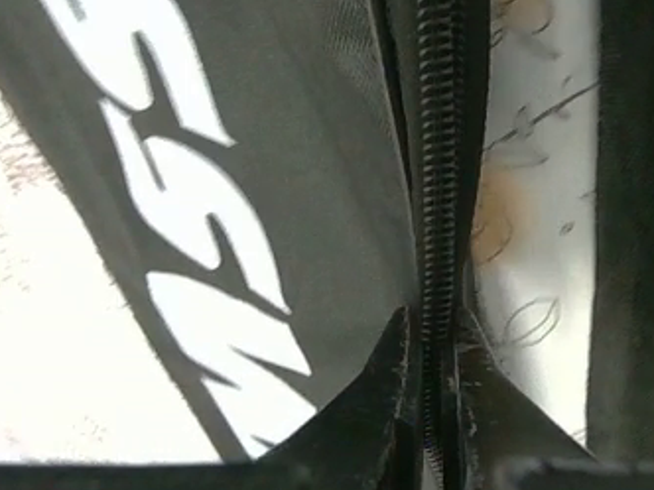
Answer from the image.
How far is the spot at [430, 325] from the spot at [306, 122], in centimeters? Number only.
6.1

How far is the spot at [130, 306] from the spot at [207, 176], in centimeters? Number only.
9.9

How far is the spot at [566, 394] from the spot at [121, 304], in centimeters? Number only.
18.0

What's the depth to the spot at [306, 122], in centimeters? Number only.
17.0

